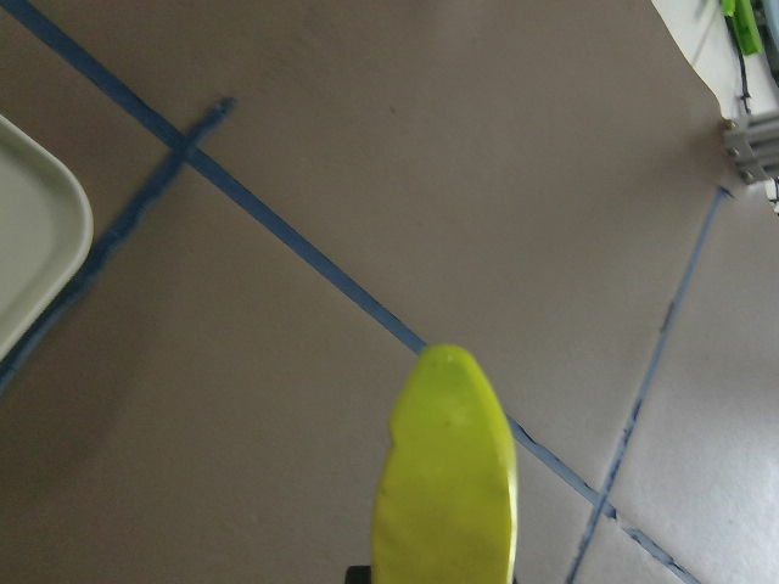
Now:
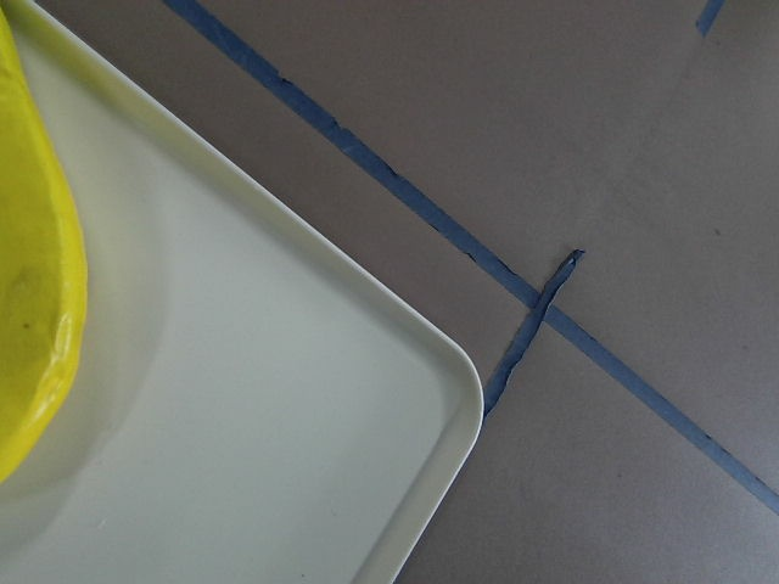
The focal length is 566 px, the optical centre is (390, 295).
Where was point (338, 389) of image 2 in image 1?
out of view
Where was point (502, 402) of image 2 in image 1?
[130, 236]
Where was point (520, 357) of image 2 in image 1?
[155, 194]
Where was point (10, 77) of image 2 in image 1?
out of view
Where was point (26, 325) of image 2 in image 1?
out of view
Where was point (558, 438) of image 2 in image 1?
[198, 279]
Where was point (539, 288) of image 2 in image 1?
[183, 130]
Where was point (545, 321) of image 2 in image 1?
[189, 164]
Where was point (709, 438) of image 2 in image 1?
[373, 299]
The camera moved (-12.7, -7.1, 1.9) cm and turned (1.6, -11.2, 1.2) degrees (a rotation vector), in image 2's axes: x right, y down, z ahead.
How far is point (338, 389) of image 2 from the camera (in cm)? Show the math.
In image 1: out of view, so can't triangulate
Depth by eye: about 24.7 cm
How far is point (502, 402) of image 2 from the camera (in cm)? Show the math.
In image 1: (130, 236)
Lens distortion: small
With the camera's turn undone = (130, 236) rotated by (-1.6, 11.2, -1.2) degrees = (254, 259)
Disparity in x = 254 - 502 = -248 px
Pixels from centre = 254 - 390 = -136 px
Depth = (focal length * move right - pixels from centre * move ahead) / disparity = (566 * (-12.7) - (-136) * 1.9) / (-248) = (-7188.2 - (-258.4)) / (-248) = -6929.8 / (-248) = 27.9 cm
